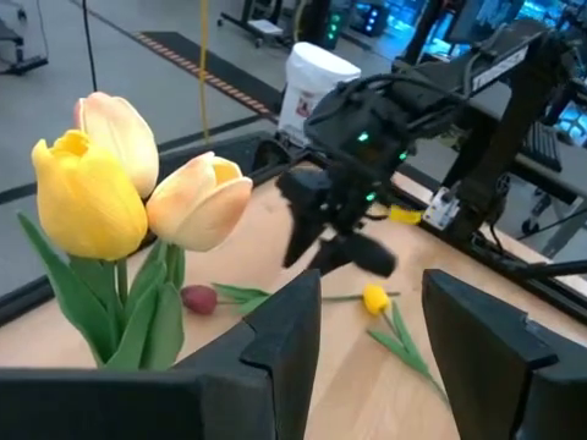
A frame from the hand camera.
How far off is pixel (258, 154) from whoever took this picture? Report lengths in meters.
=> 0.85 meters.
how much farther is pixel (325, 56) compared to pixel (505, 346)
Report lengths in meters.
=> Depth difference is 2.53 meters.
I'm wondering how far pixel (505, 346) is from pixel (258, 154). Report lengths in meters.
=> Close to 0.81 meters.
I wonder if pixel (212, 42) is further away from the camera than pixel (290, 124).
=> yes
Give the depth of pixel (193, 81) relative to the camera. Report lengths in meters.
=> 3.30 meters from the camera.
